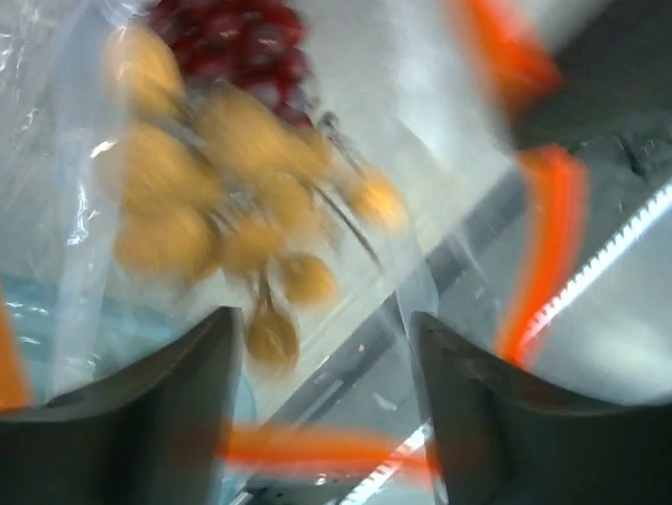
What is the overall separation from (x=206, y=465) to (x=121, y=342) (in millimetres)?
267

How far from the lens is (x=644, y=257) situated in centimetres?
46.0

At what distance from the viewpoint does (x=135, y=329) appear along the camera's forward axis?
0.33m

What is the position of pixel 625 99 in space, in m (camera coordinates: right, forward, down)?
(0.046, 0.070, -0.025)

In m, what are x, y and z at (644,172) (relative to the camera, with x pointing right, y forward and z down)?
(0.286, 0.406, -0.074)

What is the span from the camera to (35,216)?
0.922 feet

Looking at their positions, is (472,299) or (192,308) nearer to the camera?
(192,308)

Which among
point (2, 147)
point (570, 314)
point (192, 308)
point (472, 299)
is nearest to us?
point (2, 147)

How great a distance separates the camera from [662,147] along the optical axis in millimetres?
399

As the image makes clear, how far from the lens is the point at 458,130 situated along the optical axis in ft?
1.13

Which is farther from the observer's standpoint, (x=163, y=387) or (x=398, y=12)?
(x=398, y=12)

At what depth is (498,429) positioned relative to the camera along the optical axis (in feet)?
0.22

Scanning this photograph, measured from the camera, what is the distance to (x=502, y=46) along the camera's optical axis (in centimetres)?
8.0

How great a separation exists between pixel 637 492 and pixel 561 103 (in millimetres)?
58

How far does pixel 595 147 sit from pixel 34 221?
1.451 feet

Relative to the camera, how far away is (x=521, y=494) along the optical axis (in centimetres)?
6.4

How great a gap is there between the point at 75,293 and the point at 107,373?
0.234 ft

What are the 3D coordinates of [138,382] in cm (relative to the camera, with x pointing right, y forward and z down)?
(-3.7, 8.1, 2.4)

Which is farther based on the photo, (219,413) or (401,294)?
(401,294)

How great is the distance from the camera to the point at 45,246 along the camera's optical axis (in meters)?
0.29

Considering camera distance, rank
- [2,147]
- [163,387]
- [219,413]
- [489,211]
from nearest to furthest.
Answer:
[163,387] < [219,413] < [2,147] < [489,211]

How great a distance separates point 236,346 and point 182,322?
226mm

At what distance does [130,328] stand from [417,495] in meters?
0.39
